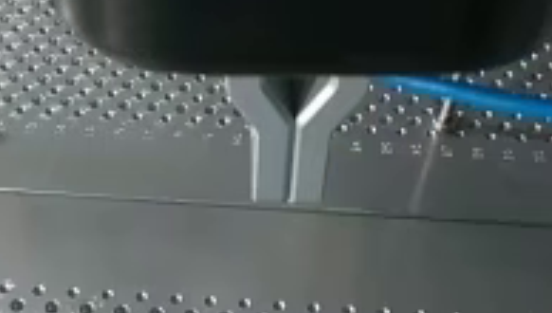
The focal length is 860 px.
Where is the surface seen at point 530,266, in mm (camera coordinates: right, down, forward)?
(152, 65, 529)

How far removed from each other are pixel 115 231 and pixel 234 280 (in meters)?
0.080

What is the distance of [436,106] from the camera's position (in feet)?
1.995

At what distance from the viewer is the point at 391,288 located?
1.683ft

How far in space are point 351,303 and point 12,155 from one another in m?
0.238

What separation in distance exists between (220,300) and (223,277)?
0.015 metres

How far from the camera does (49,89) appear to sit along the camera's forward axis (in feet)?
1.957

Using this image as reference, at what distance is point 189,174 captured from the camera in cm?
55.7

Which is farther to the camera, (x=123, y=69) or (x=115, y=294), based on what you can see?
(x=123, y=69)

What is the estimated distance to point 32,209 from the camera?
20.89 inches

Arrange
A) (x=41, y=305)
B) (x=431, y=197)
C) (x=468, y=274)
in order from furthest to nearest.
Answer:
1. (x=431, y=197)
2. (x=468, y=274)
3. (x=41, y=305)

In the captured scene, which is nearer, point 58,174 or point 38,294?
point 38,294

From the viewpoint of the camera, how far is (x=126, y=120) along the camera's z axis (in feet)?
1.913

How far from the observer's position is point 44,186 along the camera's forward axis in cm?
54.3

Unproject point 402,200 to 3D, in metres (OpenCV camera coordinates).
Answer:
(0.080, 0.028, 0.554)

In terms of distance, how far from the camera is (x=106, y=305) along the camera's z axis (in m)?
0.492

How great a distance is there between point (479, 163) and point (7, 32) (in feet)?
1.149

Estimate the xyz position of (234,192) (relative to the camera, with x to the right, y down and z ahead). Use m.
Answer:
(-0.026, 0.023, 0.550)

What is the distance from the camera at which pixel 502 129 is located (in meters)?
0.599

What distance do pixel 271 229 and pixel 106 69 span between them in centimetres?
17.9

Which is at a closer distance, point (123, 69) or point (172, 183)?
point (172, 183)

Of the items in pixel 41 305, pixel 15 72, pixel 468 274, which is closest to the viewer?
pixel 41 305

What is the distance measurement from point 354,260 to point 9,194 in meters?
0.218
